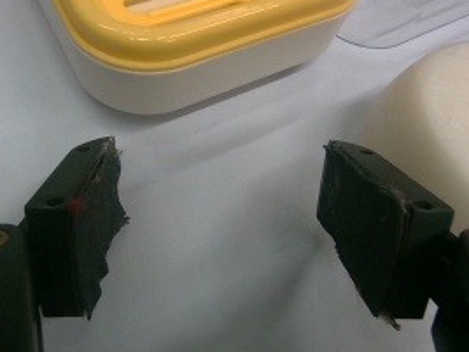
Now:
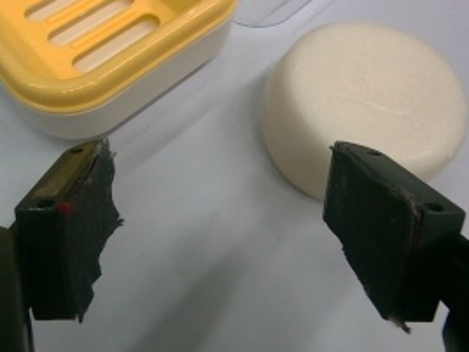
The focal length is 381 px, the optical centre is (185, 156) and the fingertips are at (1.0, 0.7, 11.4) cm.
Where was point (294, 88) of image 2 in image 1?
[428, 100]
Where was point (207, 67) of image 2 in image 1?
[297, 74]
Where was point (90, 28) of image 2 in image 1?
[172, 2]
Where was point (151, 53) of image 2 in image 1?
[244, 26]
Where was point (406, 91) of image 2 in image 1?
out of view
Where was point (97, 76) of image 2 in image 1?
[177, 31]
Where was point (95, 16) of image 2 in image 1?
out of view
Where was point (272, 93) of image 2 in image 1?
[388, 105]
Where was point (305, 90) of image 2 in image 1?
[442, 105]
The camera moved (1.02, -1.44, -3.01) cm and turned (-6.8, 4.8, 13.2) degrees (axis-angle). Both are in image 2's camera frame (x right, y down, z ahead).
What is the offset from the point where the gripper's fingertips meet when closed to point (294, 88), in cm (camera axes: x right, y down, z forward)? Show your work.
Match in image 1: (428, 100)
Lens distortion: small
Corrected for the turn = (428, 100) rotated by (6.8, -4.8, -13.2) degrees = (369, 7)
Parallax in y = 7 - 88 = -81 px
Pixels from centre = 7 - 156 = -149 px
Depth = (focal length * move down - pixels from centre * move ahead) / parallax = (381 * (-1.44) - (-149) * (-3.01)) / (-81) = (-548.64 - 448.49) / (-81) = -997.13 / (-81) = 12.3 cm
Right of the camera = (x - centre x) * depth / focal length = (294 - 185) * 12.3 / 381 = 3.5 cm
Down from the camera = (y - centre y) * depth / focal length = (88 - 156) * 12.3 / 381 = -2.2 cm
From the fingertips = (right, down, depth) - fingertips = (3.5, -2.2, 12.3) - (1.0, 0.7, 11.4) = (2.5, -2.9, 0.9) cm
Between the fingers? no
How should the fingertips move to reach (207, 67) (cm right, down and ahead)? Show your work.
Match in image 1: (297, 74)
Lens distortion: small
Corrected for the turn = (297, 74) rotated by (6.8, -4.8, -13.2) degrees = (240, 7)
Parallax in y = 7 - 67 = -60 px
Pixels from centre = 7 - 156 = -149 px
Depth = (focal length * move down - pixels from centre * move ahead) / parallax = (381 * (-1.44) - (-149) * (-3.01)) / (-60) = (-548.64 - 448.49) / (-60) = -997.13 / (-60) = 16.6 cm
Right of the camera = (x - centre x) * depth / focal length = (207 - 185) * 16.6 / 381 = 1.0 cm
Down from the camera = (y - centre y) * depth / focal length = (67 - 156) * 16.6 / 381 = -3.9 cm
From the fingertips = (right, down, depth) - fingertips = (1.0, -3.9, 16.6) - (1.0, 0.7, 11.4) = (0.0, -4.6, 5.2) cm
Between the fingers? no
